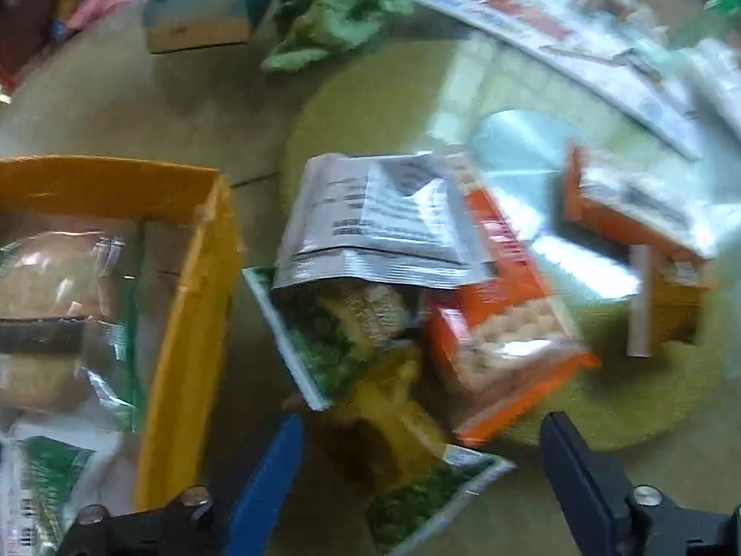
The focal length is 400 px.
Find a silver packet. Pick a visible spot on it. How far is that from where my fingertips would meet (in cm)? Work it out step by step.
Where the fingertips would meet: at (420, 414), depth: about 13.1 cm
Silver packet: at (374, 218), depth: about 13.0 cm
Forward = object depth - fingertip depth = 13.0 - 13.1 = -0.1 cm
Right of the fingertips: about -1.5 cm
Down from the fingertips: about -6.5 cm
Distance = sqrt(forward^2 + right^2 + down^2) = sqrt((-0.1)^2 + (-1.5)^2 + (-6.5)^2) = 6.7 cm
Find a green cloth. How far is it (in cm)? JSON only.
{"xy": [334, 4], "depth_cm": 20.8}
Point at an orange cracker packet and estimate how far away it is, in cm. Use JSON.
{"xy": [503, 341], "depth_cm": 14.5}
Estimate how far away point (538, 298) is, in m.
0.157
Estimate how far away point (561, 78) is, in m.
0.289
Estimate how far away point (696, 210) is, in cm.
22.0
